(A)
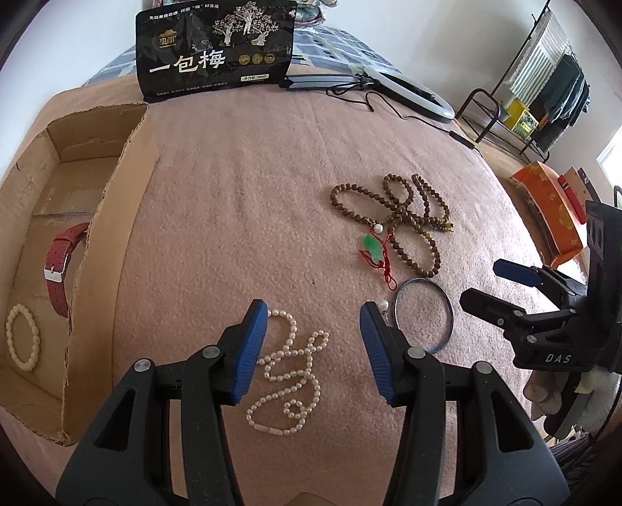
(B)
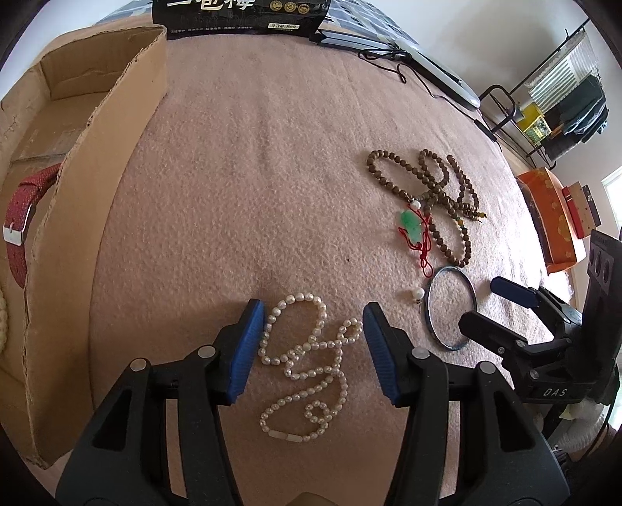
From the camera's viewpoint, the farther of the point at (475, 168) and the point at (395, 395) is the point at (475, 168).
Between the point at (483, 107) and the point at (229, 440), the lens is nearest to the point at (229, 440).
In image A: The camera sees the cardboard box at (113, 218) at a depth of 11.6 cm.
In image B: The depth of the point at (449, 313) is 16.0 cm.
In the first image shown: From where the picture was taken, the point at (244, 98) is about 28.3 cm away.
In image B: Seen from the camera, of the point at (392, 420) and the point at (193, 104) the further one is the point at (193, 104).
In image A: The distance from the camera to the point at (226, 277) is 16.0 cm.
